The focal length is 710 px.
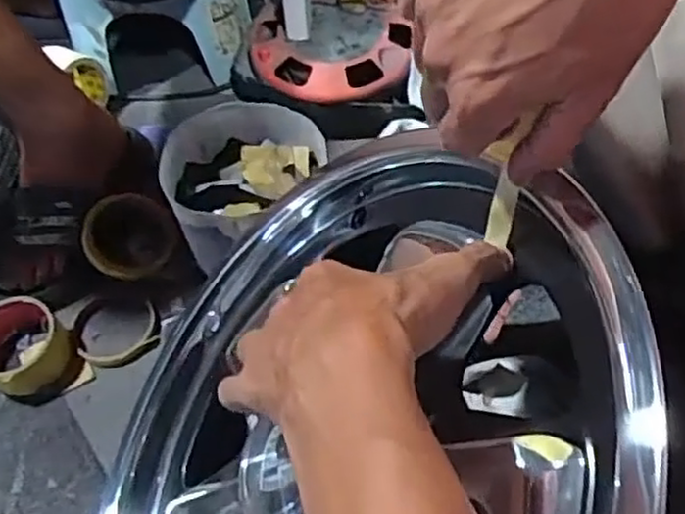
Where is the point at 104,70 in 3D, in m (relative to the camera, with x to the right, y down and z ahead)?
(-0.303, -0.238, 0.916)

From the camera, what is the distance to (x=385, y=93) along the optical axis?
0.81 m

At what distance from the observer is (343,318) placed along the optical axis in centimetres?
26.7

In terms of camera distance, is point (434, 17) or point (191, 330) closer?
point (434, 17)

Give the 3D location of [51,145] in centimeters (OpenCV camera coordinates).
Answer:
(-30.2, -11.6, 74.8)

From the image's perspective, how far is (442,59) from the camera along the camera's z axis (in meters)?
0.28

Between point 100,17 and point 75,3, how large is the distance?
29 mm

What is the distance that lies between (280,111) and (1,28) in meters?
0.25

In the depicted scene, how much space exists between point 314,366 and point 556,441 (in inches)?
4.61

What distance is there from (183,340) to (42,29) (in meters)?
0.70

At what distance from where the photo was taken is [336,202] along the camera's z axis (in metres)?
0.49

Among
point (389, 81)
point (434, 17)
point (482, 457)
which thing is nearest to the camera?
point (434, 17)

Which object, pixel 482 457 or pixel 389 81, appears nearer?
pixel 482 457

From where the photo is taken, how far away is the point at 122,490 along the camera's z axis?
1.678ft

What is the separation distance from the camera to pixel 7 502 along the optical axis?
2.119 ft

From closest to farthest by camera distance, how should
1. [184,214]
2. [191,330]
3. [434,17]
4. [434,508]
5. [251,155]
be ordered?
1. [434,508]
2. [434,17]
3. [191,330]
4. [184,214]
5. [251,155]

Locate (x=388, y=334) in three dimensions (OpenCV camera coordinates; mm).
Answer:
(16, 27, 248)

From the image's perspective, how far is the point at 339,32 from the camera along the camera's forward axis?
2.760 ft

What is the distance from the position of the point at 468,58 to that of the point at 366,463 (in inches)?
6.12

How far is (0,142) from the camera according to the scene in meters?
0.78

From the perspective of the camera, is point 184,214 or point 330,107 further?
point 330,107

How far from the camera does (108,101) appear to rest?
3.095 feet

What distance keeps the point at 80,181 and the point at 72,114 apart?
0.07 m
